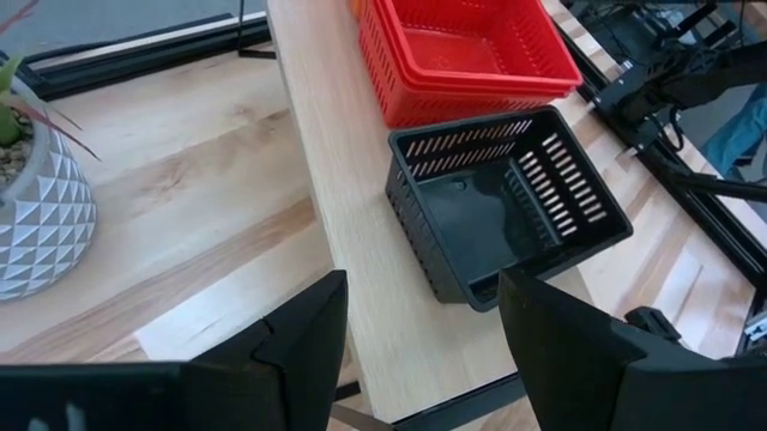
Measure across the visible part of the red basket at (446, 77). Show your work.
Physical size ≈ 16.0 cm
Edges: (367, 63), (572, 63)
Size in the image = 572 − 367 = 205 px
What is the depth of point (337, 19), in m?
0.325
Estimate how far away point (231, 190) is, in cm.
38.4
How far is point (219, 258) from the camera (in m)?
0.355
